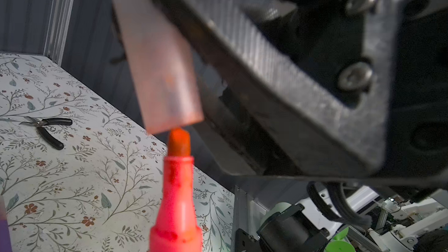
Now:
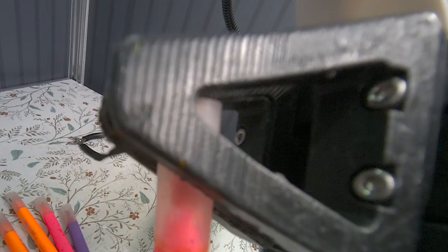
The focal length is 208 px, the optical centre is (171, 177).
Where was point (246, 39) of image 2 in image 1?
moved
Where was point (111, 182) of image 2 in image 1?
[68, 177]
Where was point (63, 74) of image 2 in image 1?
[37, 49]
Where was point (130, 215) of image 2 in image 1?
[84, 220]
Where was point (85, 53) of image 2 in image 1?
[66, 32]
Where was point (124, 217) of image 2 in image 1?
[75, 221]
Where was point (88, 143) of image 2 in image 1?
[48, 128]
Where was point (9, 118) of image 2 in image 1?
out of view
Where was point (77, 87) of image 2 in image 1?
[51, 67]
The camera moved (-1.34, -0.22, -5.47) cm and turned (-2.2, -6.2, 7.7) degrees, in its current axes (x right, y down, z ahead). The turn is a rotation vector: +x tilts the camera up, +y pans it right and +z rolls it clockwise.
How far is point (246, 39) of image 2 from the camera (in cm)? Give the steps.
Match in image 1: it moved, so can't triangulate
Estimated depth ≈ 4.3 cm
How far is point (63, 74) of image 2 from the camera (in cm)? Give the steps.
Match in image 1: (37, 49)
Lens distortion: small, but non-square pixels can throw off triangulation
Estimated depth ≈ 73.4 cm
